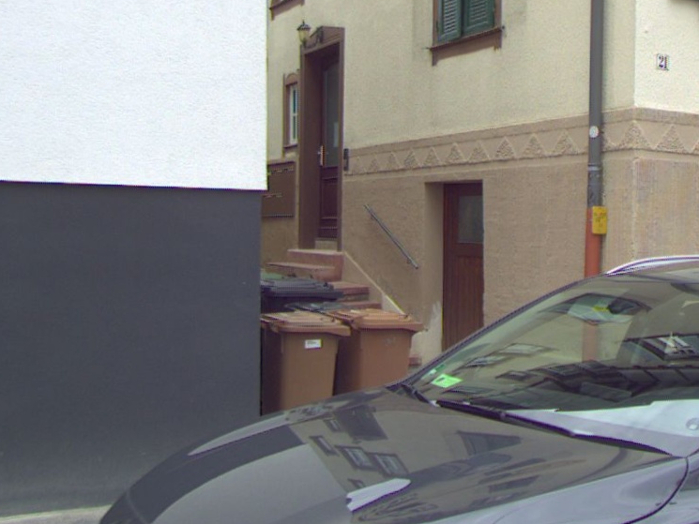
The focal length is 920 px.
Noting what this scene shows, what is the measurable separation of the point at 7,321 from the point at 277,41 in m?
8.54

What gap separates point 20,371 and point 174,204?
1136 mm

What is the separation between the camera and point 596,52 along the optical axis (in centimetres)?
712

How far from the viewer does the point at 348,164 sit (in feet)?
35.5

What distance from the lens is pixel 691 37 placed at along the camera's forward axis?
23.4ft

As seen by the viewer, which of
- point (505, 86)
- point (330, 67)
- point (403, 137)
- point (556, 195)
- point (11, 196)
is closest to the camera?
point (11, 196)

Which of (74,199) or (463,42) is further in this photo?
(463,42)

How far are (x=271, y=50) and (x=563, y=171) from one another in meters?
6.33

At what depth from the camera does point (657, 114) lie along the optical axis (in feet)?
22.9

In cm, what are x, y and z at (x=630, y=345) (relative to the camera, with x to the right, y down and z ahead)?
(122, 35, 394)

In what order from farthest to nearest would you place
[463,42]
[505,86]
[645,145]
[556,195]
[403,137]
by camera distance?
[403,137] > [463,42] > [505,86] > [556,195] > [645,145]

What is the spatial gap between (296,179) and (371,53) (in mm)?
2412

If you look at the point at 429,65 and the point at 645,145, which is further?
the point at 429,65

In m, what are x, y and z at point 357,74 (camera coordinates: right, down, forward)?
(0.11, -2.08, 10.60)

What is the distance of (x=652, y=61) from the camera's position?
22.8 ft

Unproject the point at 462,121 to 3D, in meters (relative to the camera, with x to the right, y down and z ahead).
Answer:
(1.09, -1.30, 8.78)

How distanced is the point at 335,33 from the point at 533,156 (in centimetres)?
428

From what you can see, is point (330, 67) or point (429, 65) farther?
point (330, 67)

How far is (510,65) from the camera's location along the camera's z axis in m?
8.09

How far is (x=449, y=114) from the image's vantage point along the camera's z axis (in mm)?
8950

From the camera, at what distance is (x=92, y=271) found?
4873mm

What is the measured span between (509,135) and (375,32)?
2849mm

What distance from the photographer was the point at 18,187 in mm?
4696
